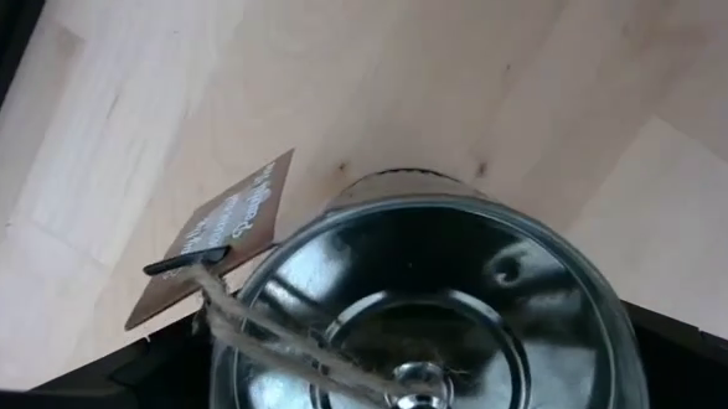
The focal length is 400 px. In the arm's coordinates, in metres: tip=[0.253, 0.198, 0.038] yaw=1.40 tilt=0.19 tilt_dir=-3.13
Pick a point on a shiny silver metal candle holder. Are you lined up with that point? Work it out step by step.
Shiny silver metal candle holder: pixel (430, 315)
Going straight down, the gripper lands at: (402, 297)
Error right in the image ~ 0.004 m
Error up in the image ~ 0.008 m (as if seen from straight overhead; perspective puts the point's pixel below the landing spot)
Image right, in the arm's axes = (cos(yaw), sin(yaw)) = (cos(1.40), sin(1.40)) = (0.170, 0.985)
Image up, in the arm's axes = (-sin(yaw), cos(yaw)) = (-0.985, 0.170)
Move = error right * image right + error up * image up = 0.004 * (0.170, 0.985) + 0.008 * (-0.985, 0.170) = (-0.007, 0.005) m
New position = tip + move = (0.253, 0.198) + (-0.007, 0.005) = (0.246, 0.203) m
Length of the move = sqrt((-0.007)**2 + 0.005**2) = 0.009 m
Lined up (within 0.02 m)? 0.009 < 0.02, so yes
